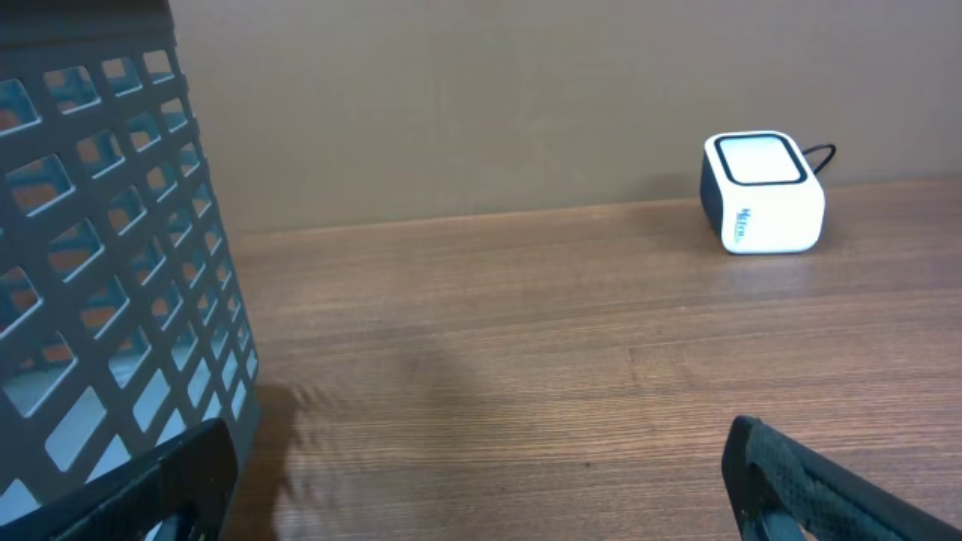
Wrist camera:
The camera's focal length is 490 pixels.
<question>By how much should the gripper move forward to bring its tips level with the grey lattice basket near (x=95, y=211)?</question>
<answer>approx. 9 centimetres</answer>
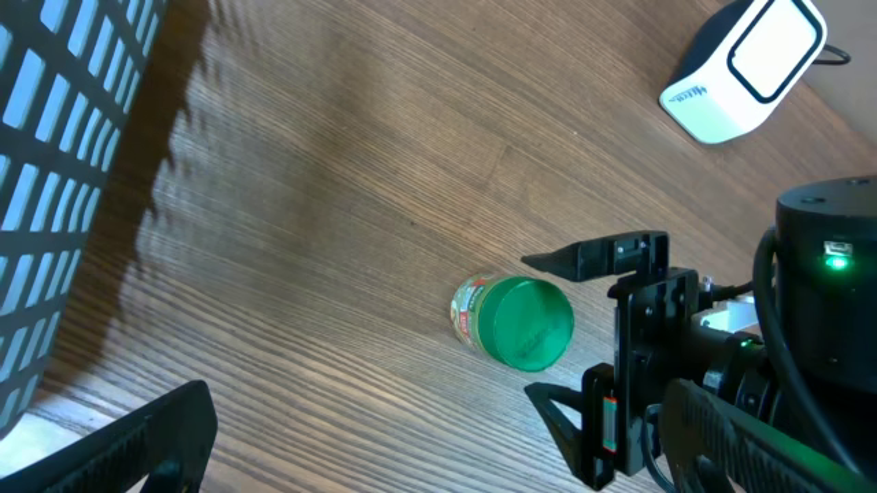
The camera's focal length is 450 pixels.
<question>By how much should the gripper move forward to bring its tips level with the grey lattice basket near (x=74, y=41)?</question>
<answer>approx. 12 centimetres</answer>
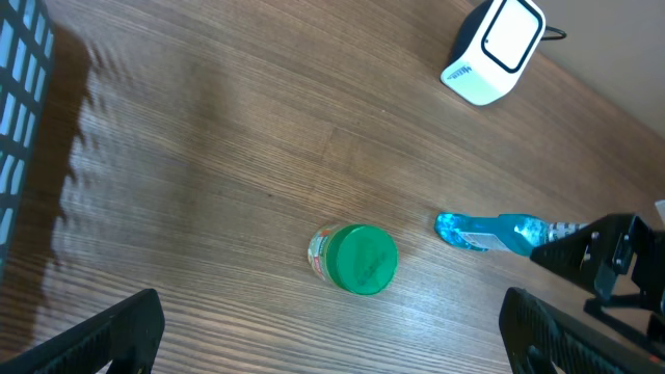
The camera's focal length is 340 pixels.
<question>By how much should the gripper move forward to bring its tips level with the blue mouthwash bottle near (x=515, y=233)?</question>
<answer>approx. 21 centimetres</answer>
